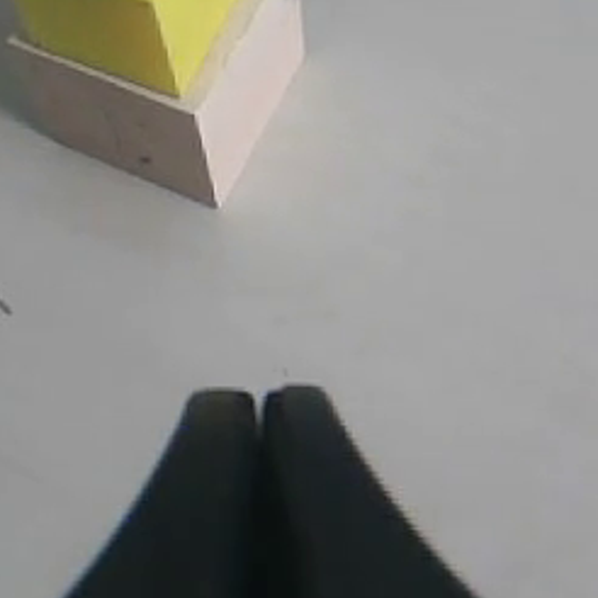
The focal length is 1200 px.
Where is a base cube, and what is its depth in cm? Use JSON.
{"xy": [185, 144], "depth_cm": 43.6}
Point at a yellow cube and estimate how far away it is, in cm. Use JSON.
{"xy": [147, 32], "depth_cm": 38.0}
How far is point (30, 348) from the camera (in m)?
0.458
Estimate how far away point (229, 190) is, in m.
0.480
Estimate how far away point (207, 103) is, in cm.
41.5
